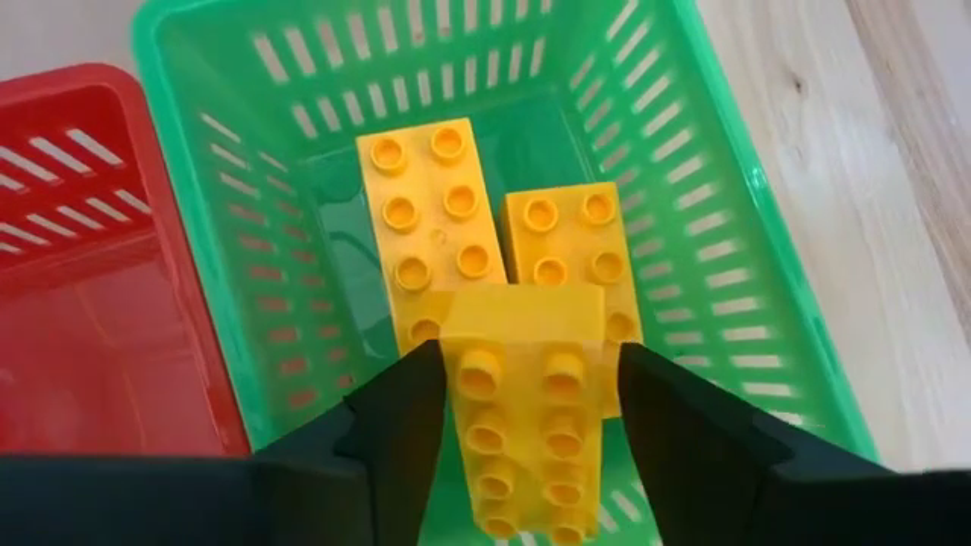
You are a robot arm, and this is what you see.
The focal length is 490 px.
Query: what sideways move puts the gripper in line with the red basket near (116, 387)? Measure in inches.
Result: left 4.7
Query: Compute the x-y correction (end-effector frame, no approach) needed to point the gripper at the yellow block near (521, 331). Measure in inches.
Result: left 0.2 / up 0.5
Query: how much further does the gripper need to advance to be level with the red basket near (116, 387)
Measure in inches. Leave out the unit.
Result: 1.0
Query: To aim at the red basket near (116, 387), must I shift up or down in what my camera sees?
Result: down
